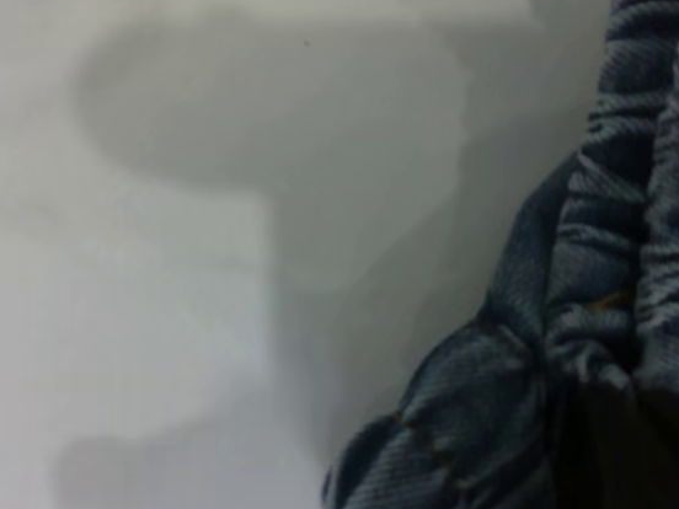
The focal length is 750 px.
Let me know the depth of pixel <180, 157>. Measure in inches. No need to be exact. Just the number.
5
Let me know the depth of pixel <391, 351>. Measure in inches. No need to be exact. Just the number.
6
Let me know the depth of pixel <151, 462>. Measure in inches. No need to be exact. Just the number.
6
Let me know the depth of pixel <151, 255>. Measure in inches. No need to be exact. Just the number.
5
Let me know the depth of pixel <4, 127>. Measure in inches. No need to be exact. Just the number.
5
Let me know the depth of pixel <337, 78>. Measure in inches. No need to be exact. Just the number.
5
